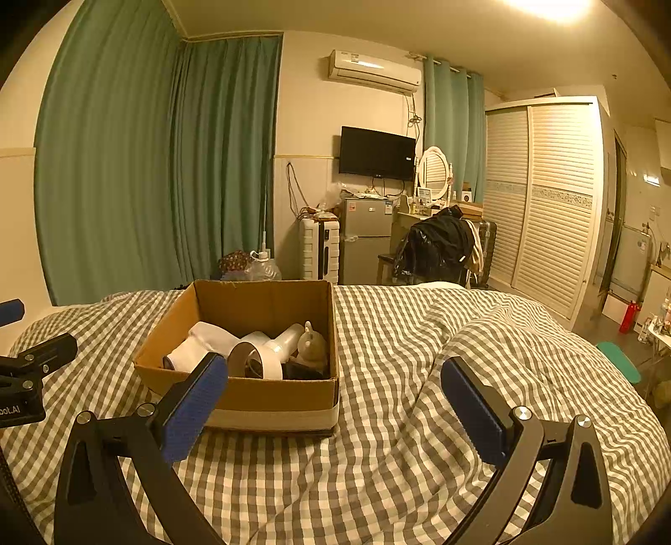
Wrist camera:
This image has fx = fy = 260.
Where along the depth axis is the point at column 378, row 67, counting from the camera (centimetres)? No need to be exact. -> Around 170 centimetres
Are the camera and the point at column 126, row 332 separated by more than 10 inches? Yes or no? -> Yes
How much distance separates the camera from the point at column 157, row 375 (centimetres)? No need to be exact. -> Around 19 centimetres
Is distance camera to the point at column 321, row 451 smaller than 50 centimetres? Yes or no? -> Yes
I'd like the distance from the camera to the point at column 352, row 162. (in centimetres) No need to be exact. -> Around 207 centimetres
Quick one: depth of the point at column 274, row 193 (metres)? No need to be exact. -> Around 2.07 metres
